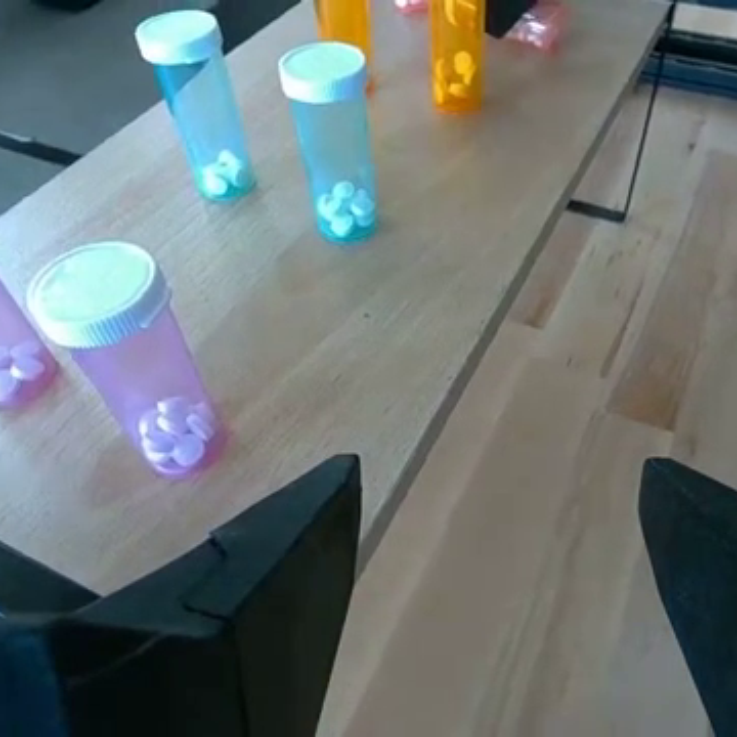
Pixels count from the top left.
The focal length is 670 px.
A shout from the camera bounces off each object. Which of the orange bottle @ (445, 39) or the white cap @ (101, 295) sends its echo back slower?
the orange bottle
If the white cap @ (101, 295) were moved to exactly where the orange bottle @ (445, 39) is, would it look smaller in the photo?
yes
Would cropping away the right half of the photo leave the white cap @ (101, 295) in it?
yes
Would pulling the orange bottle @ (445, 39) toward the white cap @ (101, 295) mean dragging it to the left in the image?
yes
